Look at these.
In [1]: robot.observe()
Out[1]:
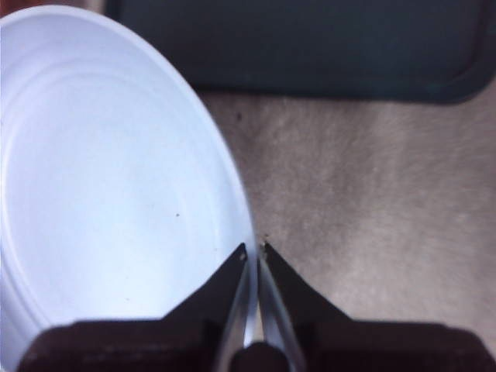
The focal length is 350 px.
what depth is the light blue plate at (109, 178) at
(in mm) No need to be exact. I'd say 173 millimeters.
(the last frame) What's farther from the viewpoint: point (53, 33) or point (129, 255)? Point (129, 255) is further.
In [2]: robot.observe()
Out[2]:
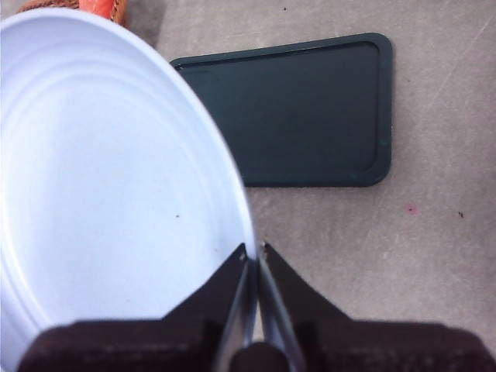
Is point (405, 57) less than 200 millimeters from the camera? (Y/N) N
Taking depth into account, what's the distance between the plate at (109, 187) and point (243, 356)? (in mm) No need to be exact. roughly 130 millimeters
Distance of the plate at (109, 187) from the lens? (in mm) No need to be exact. About 173 millimeters from the camera.
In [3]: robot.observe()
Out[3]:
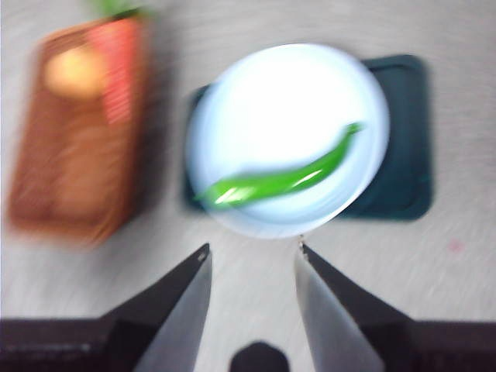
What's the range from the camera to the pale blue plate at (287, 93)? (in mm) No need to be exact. Estimated at 376 millimeters.
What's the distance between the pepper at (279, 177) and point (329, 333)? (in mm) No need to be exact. Roughly 247 millimeters in a straight line.
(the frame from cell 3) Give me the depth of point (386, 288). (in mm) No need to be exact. About 311 millimeters from the camera.
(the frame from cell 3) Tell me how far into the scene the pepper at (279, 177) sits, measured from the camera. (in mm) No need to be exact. 335 millimeters from the camera.
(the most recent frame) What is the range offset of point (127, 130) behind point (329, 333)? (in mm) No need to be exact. Estimated 295 millimeters.
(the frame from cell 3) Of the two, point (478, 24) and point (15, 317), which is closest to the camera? Point (478, 24).
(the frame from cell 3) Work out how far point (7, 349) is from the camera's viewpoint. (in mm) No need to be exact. Close to 52 millimeters.
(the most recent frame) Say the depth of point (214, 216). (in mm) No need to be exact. Somewhere near 397 millimeters.
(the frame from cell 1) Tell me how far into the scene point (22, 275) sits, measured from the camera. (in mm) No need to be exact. About 199 millimeters from the camera.
